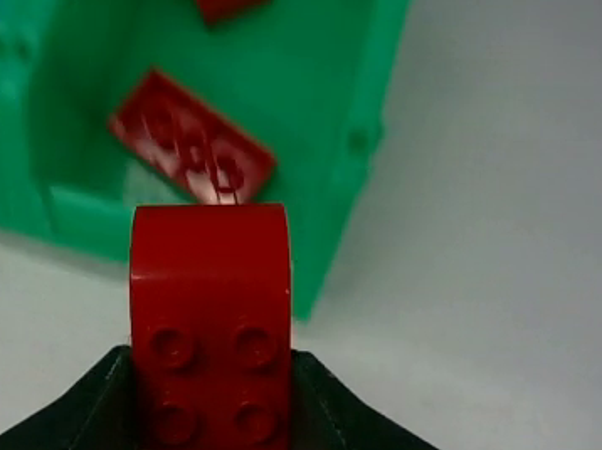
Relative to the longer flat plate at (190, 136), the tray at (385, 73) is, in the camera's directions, 0.062 metres right, 0.009 metres up and 0.056 metres back.
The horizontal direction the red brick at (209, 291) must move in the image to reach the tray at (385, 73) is right.
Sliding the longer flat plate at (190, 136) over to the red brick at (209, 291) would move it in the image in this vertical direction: down.
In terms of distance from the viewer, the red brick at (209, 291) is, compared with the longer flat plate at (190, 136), closer.
